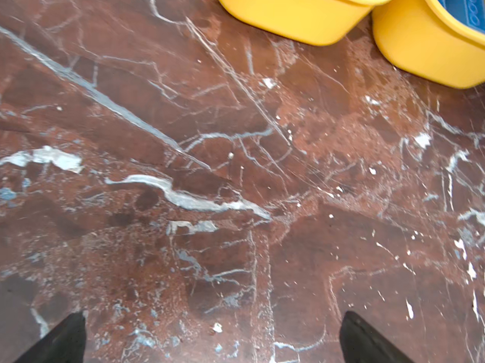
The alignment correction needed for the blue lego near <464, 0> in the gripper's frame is 29.4 centimetres right and 13.1 centimetres up.
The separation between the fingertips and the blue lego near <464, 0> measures 43.2 centimetres.
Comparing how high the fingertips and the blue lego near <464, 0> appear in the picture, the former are lower.
